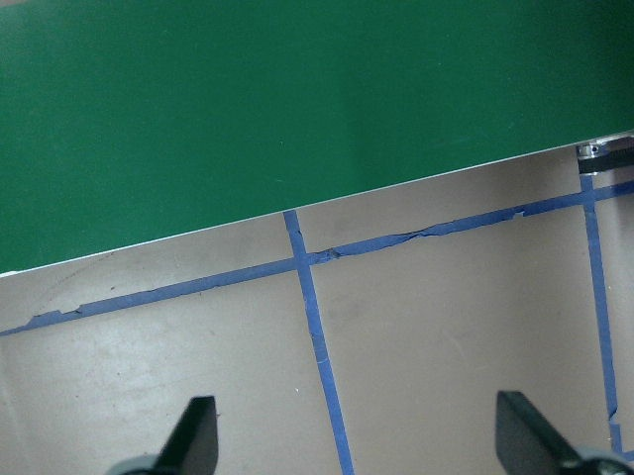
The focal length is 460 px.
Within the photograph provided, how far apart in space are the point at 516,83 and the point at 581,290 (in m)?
0.195

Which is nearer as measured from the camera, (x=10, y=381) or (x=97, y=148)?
(x=97, y=148)

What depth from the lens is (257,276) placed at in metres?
0.362

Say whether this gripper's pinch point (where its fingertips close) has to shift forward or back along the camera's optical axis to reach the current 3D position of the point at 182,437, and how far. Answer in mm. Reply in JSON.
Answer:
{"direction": "back", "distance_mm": 41}

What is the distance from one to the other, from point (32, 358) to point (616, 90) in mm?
458

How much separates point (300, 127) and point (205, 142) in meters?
0.059

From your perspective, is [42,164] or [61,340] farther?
[61,340]

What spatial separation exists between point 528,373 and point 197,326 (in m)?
0.278

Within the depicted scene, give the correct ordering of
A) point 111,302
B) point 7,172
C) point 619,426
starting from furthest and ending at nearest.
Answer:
1. point 619,426
2. point 111,302
3. point 7,172

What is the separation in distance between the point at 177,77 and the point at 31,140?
9.5 cm

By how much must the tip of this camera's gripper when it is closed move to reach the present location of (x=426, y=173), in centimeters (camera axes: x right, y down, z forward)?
(5.6, -9.8, 12.9)

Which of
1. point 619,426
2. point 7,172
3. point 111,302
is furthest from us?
point 619,426

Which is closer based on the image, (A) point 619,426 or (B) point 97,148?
(B) point 97,148

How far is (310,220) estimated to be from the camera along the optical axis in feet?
1.178

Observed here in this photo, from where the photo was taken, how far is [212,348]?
0.368 metres

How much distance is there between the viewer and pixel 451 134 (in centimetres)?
28.8

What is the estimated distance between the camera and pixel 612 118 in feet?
0.955

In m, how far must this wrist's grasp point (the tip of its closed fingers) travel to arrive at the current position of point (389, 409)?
0.245

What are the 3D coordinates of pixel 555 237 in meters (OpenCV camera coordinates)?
(0.192, 0.000, 0.375)

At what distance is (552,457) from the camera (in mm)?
109

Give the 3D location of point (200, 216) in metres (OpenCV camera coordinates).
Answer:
(-0.073, -0.013, 0.284)

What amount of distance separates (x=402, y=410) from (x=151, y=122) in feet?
0.967

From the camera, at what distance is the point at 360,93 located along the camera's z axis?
28.2 cm

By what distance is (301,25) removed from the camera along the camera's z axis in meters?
0.275

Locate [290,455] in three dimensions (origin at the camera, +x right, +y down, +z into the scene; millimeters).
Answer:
(-24, 182, 385)

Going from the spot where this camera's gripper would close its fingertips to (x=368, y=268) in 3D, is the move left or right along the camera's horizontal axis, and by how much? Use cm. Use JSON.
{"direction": "right", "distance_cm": 2.7}

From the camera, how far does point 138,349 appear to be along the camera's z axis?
0.364m
